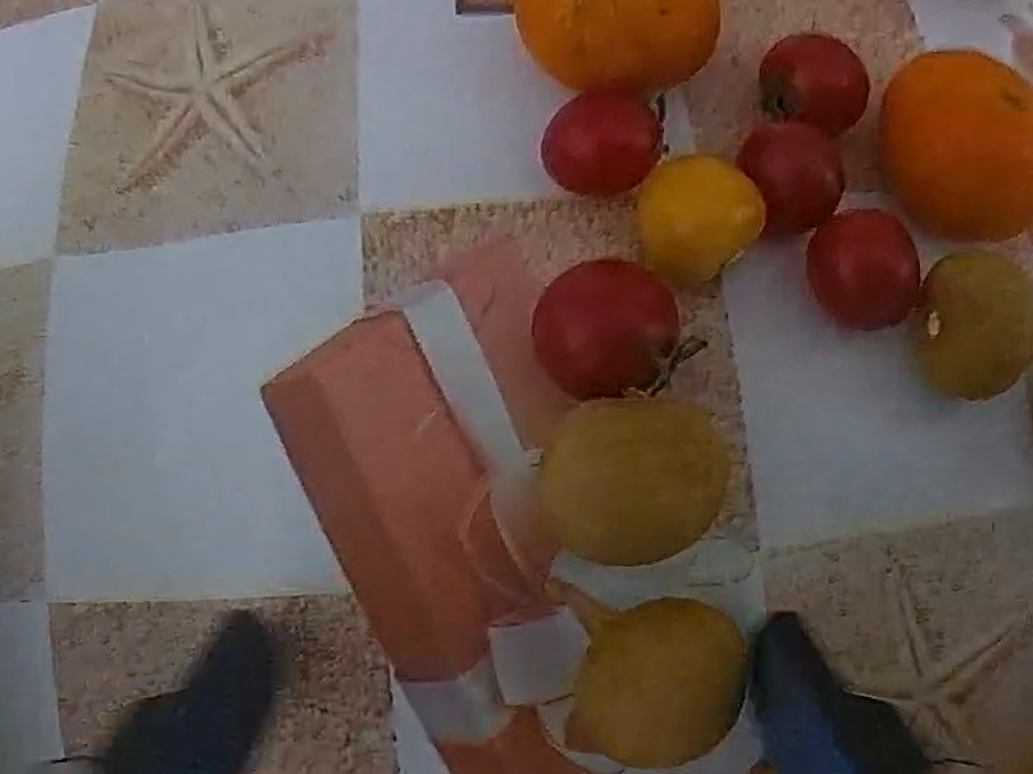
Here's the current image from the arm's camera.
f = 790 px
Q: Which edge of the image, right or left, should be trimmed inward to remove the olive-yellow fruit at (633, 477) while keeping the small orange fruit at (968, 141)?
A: left
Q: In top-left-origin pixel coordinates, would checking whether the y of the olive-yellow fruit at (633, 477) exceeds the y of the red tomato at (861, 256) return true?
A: yes
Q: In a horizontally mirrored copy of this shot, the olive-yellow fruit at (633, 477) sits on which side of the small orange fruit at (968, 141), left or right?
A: right
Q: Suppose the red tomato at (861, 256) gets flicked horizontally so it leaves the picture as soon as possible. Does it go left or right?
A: right
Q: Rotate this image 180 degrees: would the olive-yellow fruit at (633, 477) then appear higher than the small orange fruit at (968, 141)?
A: yes
